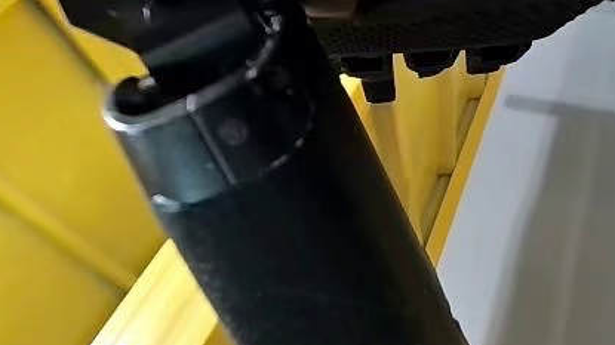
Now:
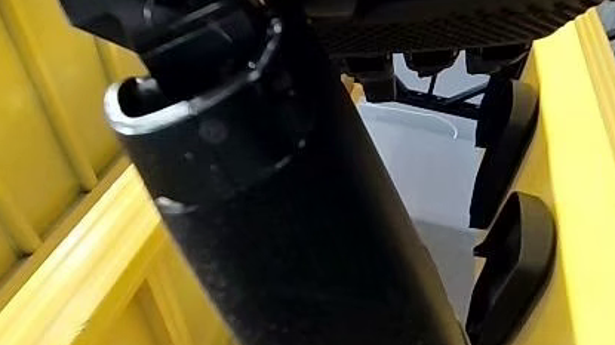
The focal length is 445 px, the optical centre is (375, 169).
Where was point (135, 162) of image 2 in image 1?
on the gripper
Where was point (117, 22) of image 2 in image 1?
on the gripper
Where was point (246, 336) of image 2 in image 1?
on the gripper
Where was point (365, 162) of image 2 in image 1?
on the gripper
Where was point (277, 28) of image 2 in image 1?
on the gripper
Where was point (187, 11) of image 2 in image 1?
on the gripper
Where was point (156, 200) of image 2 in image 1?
on the gripper
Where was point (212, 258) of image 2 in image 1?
on the gripper
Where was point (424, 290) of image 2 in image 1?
on the gripper
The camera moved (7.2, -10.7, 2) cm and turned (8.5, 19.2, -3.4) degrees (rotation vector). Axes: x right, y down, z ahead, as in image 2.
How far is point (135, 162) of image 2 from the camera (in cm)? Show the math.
In image 1: it moves with the camera, so can't triangulate
Estimated depth ≈ 5.5 cm
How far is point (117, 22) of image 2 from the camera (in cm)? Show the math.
In image 1: it moves with the camera, so can't triangulate
Estimated depth ≈ 5.4 cm
